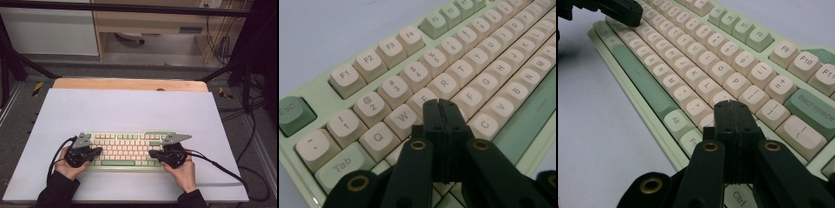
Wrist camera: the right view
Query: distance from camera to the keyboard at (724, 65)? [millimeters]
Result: About 160 mm.
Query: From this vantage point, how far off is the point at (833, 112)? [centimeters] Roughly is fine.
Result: Approximately 11 cm.
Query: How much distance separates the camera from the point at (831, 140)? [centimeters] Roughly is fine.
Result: 11 cm from the camera.
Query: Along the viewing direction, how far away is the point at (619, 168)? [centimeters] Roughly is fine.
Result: Depth: 17 cm.
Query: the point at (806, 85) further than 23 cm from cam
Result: No
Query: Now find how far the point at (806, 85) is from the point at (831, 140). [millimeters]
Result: Looks like 42 mm.
